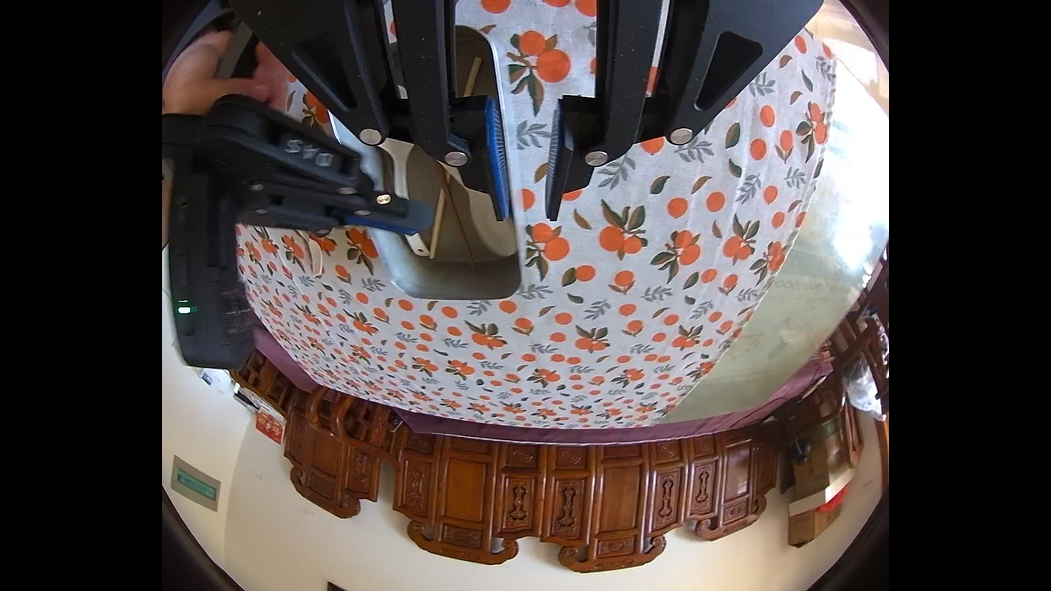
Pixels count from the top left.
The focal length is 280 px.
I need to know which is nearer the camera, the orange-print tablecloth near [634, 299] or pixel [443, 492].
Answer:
orange-print tablecloth near [634, 299]
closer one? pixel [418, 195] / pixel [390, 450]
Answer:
pixel [418, 195]
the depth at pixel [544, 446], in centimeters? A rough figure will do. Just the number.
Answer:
112
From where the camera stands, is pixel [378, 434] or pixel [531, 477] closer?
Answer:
pixel [378, 434]
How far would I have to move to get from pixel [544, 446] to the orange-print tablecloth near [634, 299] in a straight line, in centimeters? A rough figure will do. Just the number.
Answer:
110
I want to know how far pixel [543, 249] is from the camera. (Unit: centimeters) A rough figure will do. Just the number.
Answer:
27
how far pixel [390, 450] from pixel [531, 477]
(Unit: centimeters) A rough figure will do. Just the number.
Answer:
65
